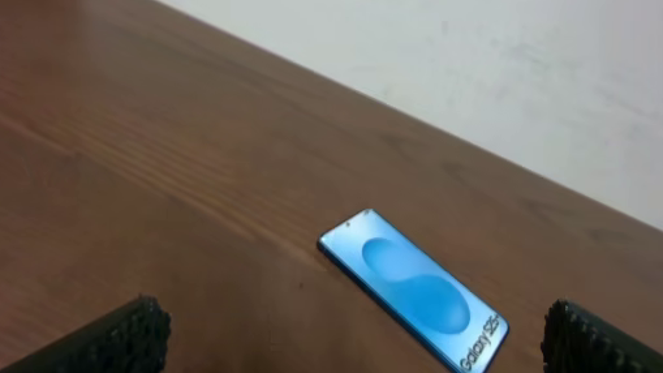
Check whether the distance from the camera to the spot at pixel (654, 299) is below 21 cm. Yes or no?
no
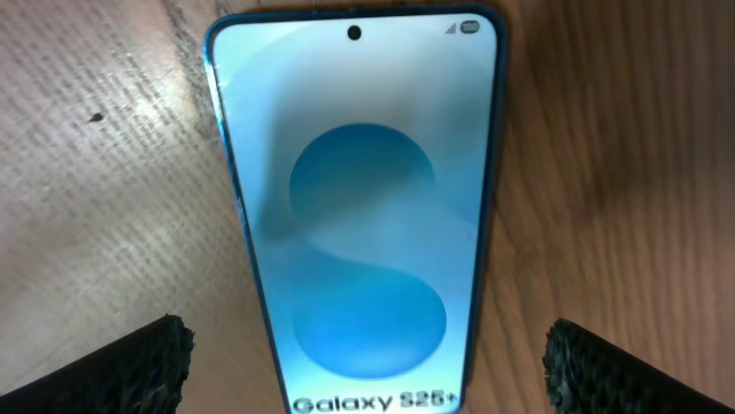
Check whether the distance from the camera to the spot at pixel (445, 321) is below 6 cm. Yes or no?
no
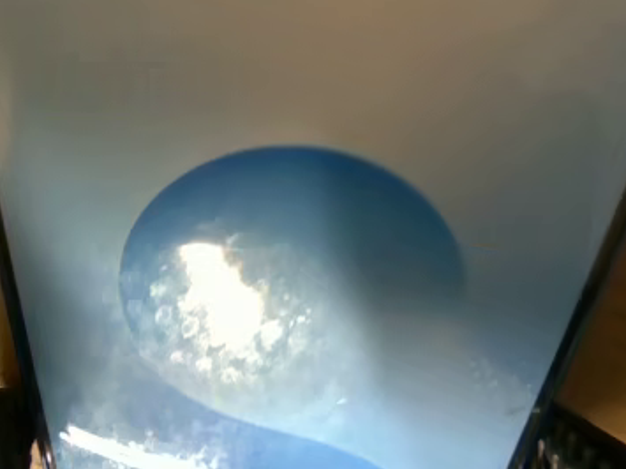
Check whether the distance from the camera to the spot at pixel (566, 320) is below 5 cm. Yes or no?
no
